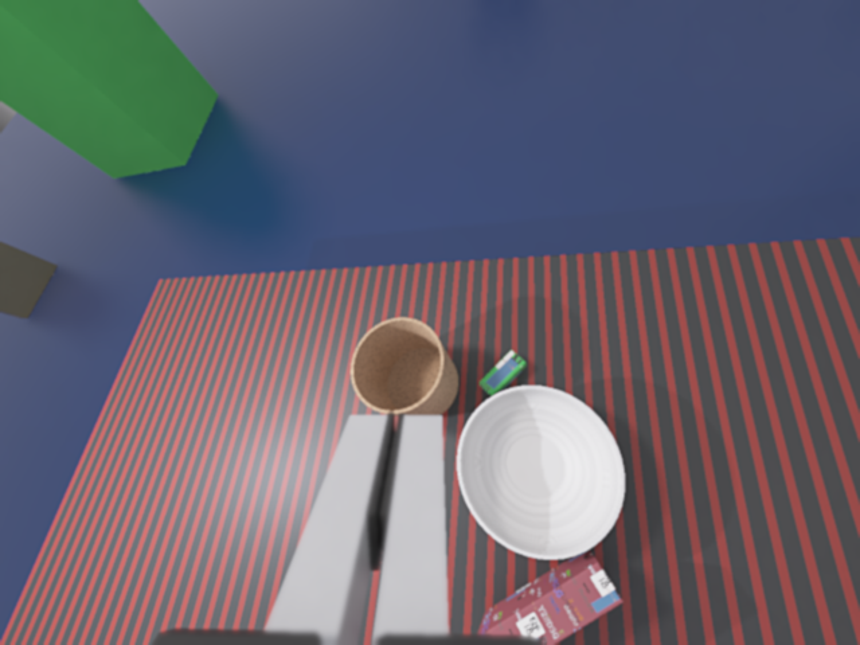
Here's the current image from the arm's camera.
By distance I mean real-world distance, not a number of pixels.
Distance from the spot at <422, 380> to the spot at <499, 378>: 93 mm
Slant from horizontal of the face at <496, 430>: 39°
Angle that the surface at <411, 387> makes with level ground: 0°
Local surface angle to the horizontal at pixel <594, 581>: 0°
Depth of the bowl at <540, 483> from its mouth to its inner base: 51 mm
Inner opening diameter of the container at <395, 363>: 93 mm
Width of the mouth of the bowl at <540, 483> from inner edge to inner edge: 136 mm
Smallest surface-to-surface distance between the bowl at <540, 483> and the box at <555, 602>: 9 mm
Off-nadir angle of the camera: 28°
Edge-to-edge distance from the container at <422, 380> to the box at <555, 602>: 173 mm
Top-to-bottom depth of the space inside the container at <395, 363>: 83 mm
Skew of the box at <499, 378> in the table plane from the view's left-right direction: 42°
